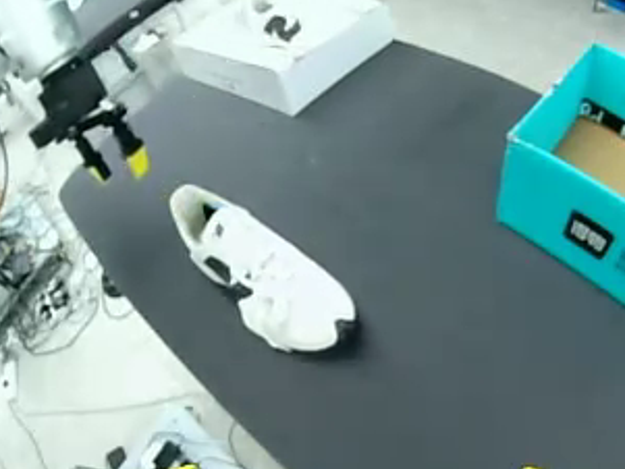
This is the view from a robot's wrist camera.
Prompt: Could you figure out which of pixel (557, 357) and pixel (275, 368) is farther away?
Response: pixel (275, 368)

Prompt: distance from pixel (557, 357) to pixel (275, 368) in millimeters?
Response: 341 mm

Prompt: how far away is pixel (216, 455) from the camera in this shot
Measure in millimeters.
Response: 1103 mm

